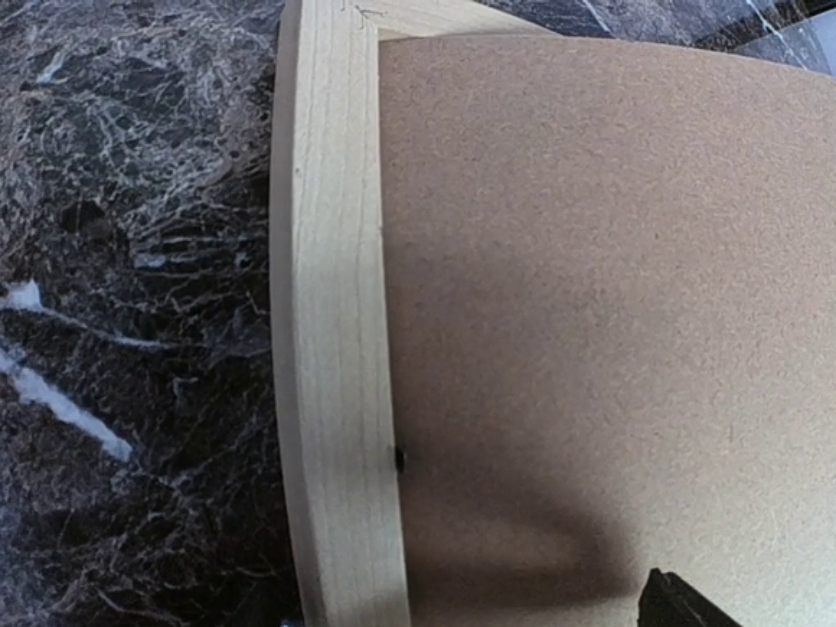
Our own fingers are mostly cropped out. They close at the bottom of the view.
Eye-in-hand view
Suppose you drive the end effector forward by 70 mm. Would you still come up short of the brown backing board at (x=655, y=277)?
No.
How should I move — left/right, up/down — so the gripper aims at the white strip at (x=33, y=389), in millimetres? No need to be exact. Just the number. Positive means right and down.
(-89, -47)
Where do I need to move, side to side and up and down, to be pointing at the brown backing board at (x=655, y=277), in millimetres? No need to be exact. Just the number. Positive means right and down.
(+43, -59)
